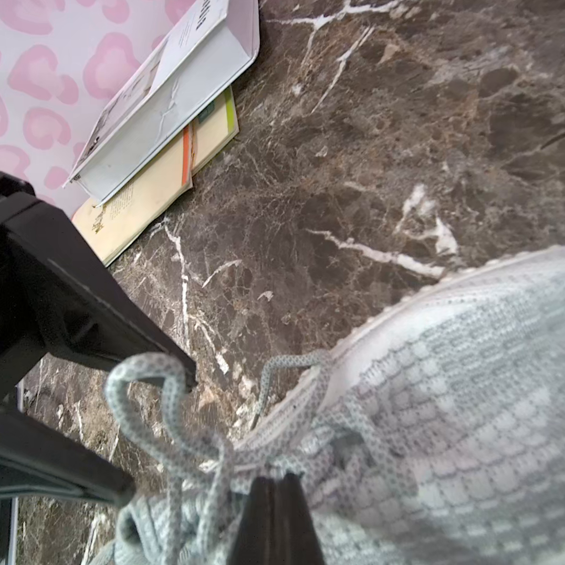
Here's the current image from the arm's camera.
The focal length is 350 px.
Prompt: distance gripper fingertips→the shoe seen at column 509, row 437?
1. 11 cm
2. 7 cm
Response: 2

